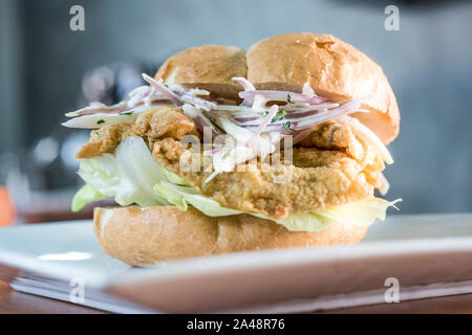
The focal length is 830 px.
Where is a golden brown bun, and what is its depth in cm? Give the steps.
Location: (199, 233)
Edge pixels: (97, 233), (363, 236)
Span in the image = √((363 - 97)² + (236 - 233)²) = 266 px
Physical span ≈ 9.8 cm
Depth = focal length · physical span / span in the image = 830 · 9.8 / 266 = 30.6 cm
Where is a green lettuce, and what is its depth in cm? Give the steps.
Location: (179, 194)
Edge pixels: (79, 172), (381, 219)
Span in the image = √((381 - 79)² + (219 - 172)²) = 306 px
Physical span ≈ 11.6 cm
Depth = focal length · physical span / span in the image = 830 · 11.6 / 306 = 31.5 cm
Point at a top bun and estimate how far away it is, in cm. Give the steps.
Location: (293, 72)
Edge pixels: (173, 56), (391, 89)
Span in the image = √((391 - 173)² + (89 - 56)²) = 220 px
Physical span ≈ 8.5 cm
Depth = focal length · physical span / span in the image = 830 · 8.5 / 220 = 32.1 cm
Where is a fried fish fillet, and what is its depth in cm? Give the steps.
Location: (257, 180)
Edge pixels: (87, 142), (379, 182)
Span in the image = √((379 - 87)² + (182 - 142)²) = 295 px
Physical span ≈ 10.7 cm
Depth = focal length · physical span / span in the image = 830 · 10.7 / 295 = 30.1 cm
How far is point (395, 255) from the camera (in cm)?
26.1
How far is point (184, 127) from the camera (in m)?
0.31
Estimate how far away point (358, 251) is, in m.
0.26
